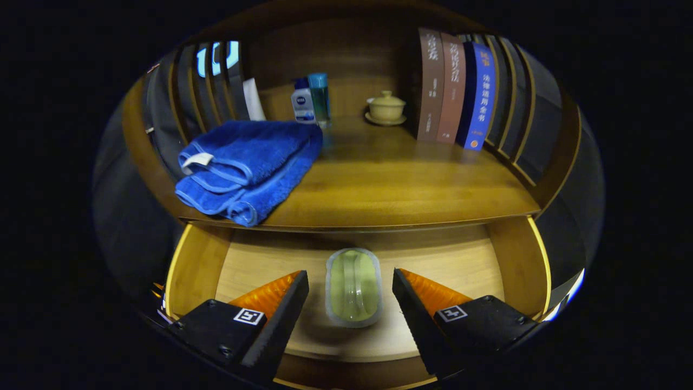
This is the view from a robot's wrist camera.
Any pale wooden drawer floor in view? yes
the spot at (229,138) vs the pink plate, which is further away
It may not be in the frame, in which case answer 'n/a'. n/a
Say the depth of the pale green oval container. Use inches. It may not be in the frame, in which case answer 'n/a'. around 8.2in
